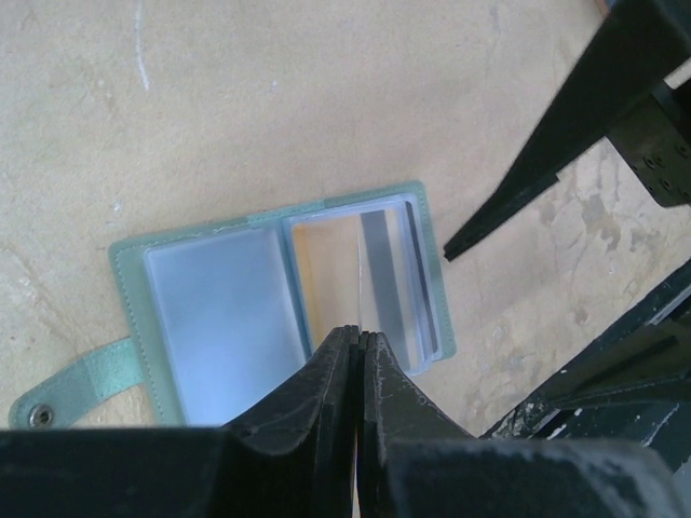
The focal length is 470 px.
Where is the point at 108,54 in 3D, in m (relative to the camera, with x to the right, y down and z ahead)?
(-0.100, -0.087, 0.205)

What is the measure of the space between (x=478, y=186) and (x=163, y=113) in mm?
178

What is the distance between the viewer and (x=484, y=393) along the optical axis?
292 mm

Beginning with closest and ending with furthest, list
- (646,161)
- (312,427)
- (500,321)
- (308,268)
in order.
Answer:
1. (312,427)
2. (646,161)
3. (308,268)
4. (500,321)

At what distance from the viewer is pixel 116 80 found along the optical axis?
0.207m

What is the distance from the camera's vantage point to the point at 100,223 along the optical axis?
0.681ft

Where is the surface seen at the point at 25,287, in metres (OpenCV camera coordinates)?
(-0.129, 0.012, 0.198)

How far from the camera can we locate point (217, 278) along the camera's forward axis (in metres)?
0.210

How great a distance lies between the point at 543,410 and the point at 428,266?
0.149m

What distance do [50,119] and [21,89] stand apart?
0.047 ft

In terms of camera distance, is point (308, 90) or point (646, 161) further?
point (308, 90)

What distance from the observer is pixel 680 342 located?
0.499ft

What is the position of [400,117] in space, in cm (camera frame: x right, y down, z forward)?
(3.1, -7.9, 25.9)

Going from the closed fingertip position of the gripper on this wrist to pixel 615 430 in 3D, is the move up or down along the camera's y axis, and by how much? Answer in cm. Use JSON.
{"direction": "down", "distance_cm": 10.6}

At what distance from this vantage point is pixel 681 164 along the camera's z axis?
140 millimetres

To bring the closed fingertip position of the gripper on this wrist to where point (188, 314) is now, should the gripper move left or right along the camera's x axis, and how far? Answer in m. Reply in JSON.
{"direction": "left", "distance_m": 0.072}

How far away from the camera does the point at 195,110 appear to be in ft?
0.719

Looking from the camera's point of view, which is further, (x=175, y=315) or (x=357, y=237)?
(x=357, y=237)

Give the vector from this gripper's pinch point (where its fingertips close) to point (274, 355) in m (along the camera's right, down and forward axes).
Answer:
(-0.038, 0.021, 0.077)

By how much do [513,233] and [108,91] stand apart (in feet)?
0.768

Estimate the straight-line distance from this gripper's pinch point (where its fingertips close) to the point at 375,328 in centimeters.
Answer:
9.3

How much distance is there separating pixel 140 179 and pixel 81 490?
7.89 inches

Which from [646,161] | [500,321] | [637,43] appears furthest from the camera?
[500,321]

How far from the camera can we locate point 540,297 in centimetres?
30.6

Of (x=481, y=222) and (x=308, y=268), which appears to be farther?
(x=308, y=268)

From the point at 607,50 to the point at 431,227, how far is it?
15.9 centimetres

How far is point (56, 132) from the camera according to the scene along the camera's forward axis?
0.655 ft
